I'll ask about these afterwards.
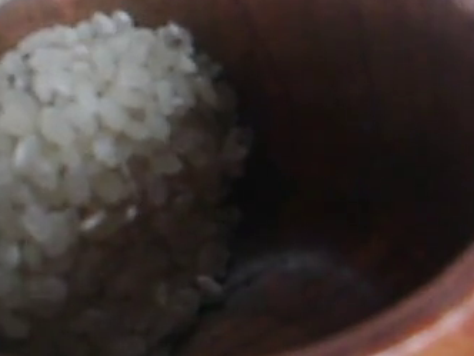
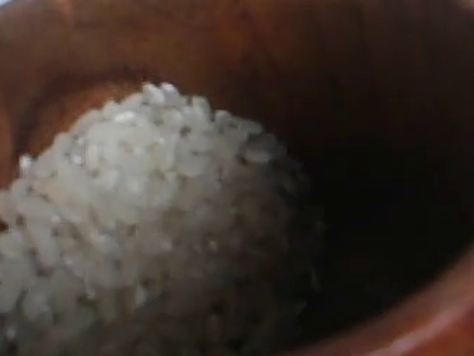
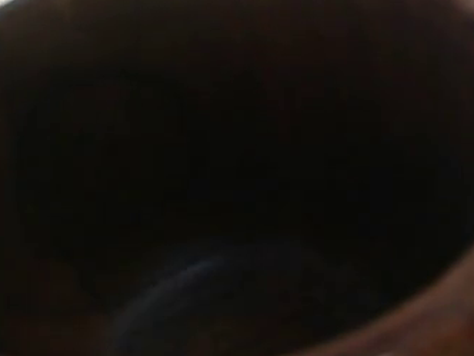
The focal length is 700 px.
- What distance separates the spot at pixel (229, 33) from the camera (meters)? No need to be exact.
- ~0.11 m
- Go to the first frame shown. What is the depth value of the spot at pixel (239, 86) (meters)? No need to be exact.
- ~0.11 m
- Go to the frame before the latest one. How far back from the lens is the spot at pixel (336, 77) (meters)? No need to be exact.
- ~0.11 m
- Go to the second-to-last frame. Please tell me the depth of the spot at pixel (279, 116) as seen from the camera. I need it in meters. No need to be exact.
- ~0.12 m
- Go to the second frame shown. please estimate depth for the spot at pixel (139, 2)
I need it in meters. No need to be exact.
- ~0.11 m
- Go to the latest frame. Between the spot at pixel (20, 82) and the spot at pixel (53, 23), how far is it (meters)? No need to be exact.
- ~0.01 m
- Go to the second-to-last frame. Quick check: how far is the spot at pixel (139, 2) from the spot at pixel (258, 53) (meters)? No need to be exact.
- ~0.02 m
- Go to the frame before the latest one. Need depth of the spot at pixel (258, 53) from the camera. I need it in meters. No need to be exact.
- ~0.11 m
